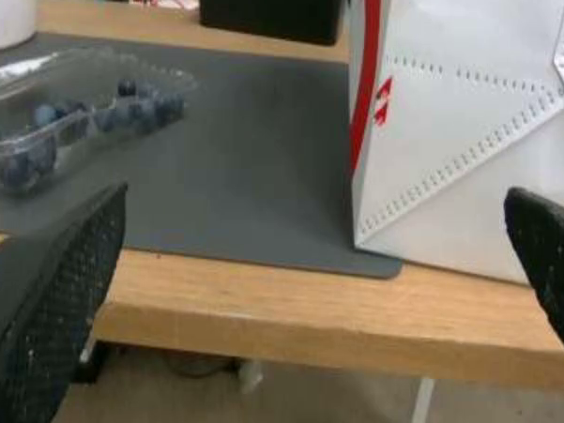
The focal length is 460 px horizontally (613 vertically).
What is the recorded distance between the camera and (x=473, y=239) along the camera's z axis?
26.8 centimetres

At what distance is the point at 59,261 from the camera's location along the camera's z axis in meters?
0.09

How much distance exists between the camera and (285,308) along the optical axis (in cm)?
25.0

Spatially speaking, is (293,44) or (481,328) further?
(293,44)

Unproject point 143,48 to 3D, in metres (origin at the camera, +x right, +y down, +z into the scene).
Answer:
(-0.189, -0.166, 0.605)

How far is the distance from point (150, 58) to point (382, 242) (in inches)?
15.82

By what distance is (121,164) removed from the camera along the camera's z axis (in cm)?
35.6

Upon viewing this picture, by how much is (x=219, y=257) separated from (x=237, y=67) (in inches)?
13.32

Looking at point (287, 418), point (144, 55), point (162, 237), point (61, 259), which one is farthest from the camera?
point (287, 418)

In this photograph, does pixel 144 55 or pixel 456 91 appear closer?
pixel 456 91

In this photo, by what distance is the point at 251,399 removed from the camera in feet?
3.89

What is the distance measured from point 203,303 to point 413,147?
133mm

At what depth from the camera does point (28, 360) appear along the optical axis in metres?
0.08

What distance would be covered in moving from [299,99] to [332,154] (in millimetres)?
118

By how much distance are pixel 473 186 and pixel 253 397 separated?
1.02 m

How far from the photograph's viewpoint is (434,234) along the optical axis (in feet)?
0.89

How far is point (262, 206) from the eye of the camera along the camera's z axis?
0.33 m

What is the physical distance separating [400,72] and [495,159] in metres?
0.06

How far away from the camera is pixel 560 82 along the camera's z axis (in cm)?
23.0

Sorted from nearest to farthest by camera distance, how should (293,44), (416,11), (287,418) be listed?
(416,11) < (293,44) < (287,418)

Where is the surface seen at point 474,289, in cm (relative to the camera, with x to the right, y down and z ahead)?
(11.3, 3.4, 27.1)

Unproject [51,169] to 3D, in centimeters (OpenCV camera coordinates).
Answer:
(-16.7, -2.3, 32.3)

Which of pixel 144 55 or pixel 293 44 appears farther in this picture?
pixel 293 44
